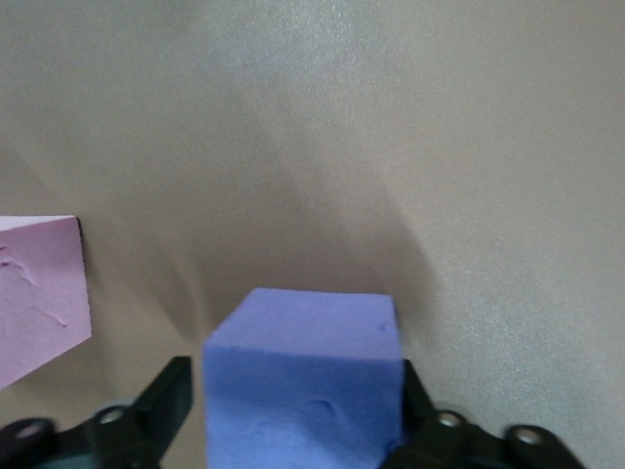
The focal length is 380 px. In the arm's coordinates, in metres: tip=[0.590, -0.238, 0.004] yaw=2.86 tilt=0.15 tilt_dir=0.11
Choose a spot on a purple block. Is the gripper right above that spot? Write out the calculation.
Purple block: pixel (305, 368)
Where the gripper would land: (291, 381)
Error right in the image ≈ 0.016 m
Error up in the image ≈ 0.033 m
Image right, in the arm's axes = (cos(yaw), sin(yaw)) = (cos(2.86), sin(2.86)) = (-0.961, 0.278)
Image up, in the arm's axes = (-sin(yaw), cos(yaw)) = (-0.278, -0.961)
Move = error right · image right + error up · image up = 0.016 · (-0.961, 0.278) + 0.033 · (-0.278, -0.961) = (-0.025, -0.027) m
New position = tip + move = (0.590, -0.238) + (-0.025, -0.027) = (0.565, -0.265) m
Length of the move = √((-0.025)² + (-0.027)²) = 0.037 m
Lined up (within 0.02 m)? 0.037 ≥ 0.02, so no
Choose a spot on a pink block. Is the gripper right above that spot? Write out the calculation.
Pink block: pixel (44, 302)
Where the gripper would land: (291, 381)
Error right in the image ≈ -0.103 m
Error up in the image ≈ 0.037 m
Image right, in the arm's axes = (cos(yaw), sin(yaw)) = (cos(2.86), sin(2.86)) = (-0.961, 0.278)
Image up, in the arm's axes = (-sin(yaw), cos(yaw)) = (-0.278, -0.961)
Move = error right · image right + error up · image up = -0.103 · (-0.961, 0.278) + 0.037 · (-0.278, -0.961) = (0.089, -0.064) m
New position = tip + move = (0.590, -0.238) + (0.089, -0.064) = (0.679, -0.302) m
Length of the move = √(0.089² + (-0.064)²) = 0.110 m
Lined up (within 0.02 m)? 0.110 ≥ 0.02, so no
